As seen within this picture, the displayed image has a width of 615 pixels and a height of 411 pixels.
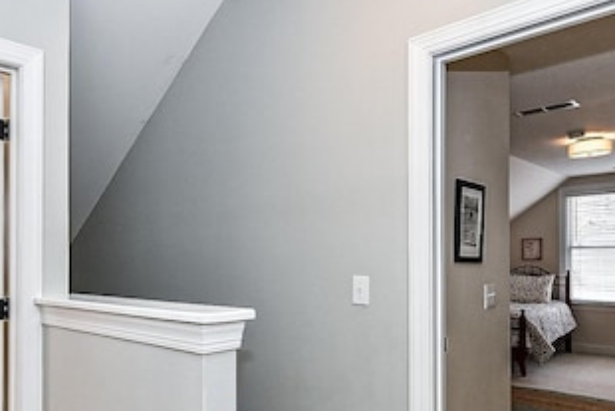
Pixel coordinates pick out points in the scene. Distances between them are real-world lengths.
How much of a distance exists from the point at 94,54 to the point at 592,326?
760 cm

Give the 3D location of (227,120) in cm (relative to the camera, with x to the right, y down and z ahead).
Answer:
(-47, -46, 298)

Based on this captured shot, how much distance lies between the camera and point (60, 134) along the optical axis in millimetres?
2171

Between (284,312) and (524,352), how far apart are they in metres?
4.62

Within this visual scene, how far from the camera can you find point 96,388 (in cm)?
169

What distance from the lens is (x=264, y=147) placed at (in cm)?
276

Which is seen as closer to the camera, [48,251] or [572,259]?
[48,251]

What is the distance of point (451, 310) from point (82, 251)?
297 cm

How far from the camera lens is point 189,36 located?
3178mm

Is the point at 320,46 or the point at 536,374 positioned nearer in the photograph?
the point at 320,46

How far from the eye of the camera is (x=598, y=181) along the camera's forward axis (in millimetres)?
8108

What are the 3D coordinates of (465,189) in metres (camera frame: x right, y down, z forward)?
(0.72, -0.06, 2.70)

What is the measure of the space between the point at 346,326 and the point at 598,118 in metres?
3.99

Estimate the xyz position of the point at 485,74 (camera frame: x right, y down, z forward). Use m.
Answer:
(0.88, -0.65, 3.03)

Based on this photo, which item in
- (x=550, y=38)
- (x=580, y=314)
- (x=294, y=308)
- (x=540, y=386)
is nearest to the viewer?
(x=294, y=308)

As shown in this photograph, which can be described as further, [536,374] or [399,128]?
[536,374]

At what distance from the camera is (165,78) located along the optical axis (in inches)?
131

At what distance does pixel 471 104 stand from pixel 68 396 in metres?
2.32

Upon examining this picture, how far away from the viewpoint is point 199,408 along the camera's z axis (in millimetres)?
1345

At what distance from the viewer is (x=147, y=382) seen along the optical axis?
4.92 ft

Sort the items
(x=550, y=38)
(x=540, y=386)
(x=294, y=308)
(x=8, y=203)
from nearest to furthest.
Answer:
(x=8, y=203) → (x=294, y=308) → (x=550, y=38) → (x=540, y=386)

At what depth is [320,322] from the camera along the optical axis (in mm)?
2428

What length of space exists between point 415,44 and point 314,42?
55 cm
